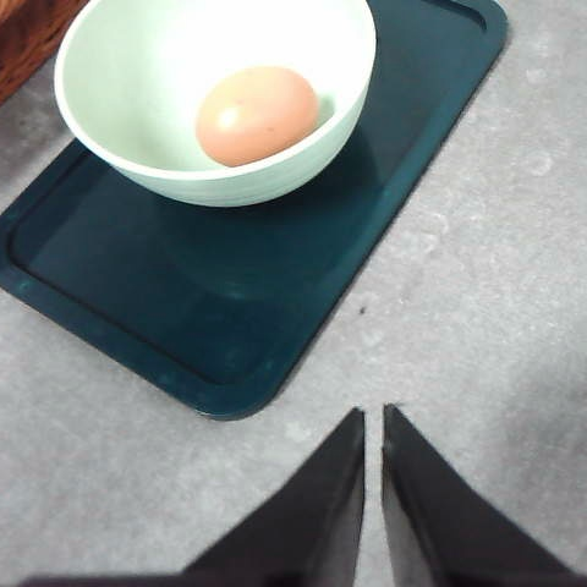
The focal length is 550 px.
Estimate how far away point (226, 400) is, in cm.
22.8
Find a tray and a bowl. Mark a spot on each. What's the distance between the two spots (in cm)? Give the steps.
Tray: at (217, 332), depth: about 24.4 cm
Bowl: at (278, 171), depth: about 21.5 cm
Gap in the image plane: about 7.2 cm
Depth gap = 24.4 - 21.5 = 2.9 cm
Total distance = sqrt(gap in the image plane^2 + depth gap^2) = sqrt(7.2^2 + 2.9^2) = 7.8 cm
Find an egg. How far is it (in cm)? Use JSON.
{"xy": [258, 116], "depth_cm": 24.2}
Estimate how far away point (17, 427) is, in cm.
23.4
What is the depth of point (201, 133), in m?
0.252
